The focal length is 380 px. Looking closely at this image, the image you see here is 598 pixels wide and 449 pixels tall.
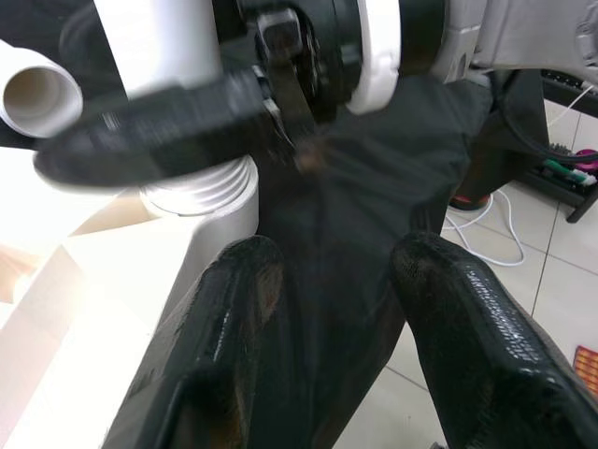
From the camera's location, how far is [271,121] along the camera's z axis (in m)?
0.116

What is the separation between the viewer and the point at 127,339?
0.147 meters

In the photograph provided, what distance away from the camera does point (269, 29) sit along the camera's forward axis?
10.6 centimetres

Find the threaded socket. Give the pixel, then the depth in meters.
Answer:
[201, 191], 0.150 meters

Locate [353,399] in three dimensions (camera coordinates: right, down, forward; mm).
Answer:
(20, 71, 147)

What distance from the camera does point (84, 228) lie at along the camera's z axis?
162 mm

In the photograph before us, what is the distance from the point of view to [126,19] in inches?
4.29

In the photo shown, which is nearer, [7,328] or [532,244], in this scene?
[7,328]

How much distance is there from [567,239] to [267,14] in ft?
3.878

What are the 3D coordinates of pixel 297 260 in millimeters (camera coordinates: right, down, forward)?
(-3, 21, 186)

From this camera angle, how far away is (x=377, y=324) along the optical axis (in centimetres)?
16.7

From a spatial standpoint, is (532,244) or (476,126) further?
(532,244)

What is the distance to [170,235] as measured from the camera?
6.11 inches

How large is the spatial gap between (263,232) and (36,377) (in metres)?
0.112

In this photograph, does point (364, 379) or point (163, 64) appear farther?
point (364, 379)

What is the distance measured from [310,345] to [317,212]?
75 millimetres

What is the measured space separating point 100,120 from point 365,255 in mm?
129

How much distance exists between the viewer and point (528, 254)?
3.259 ft
